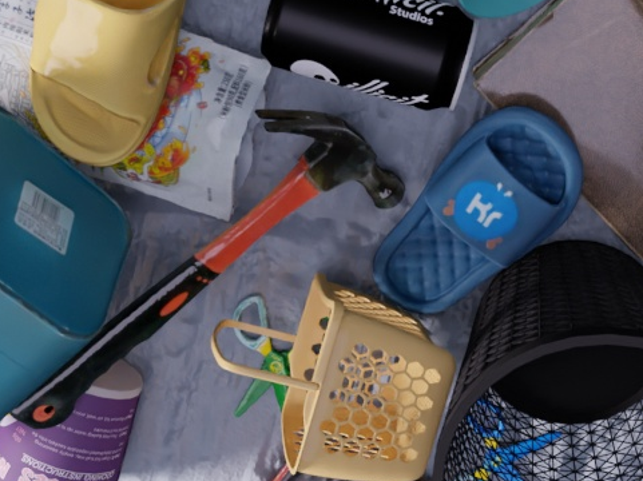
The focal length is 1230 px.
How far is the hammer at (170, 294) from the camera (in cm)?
92.3
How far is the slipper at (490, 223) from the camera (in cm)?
94.3
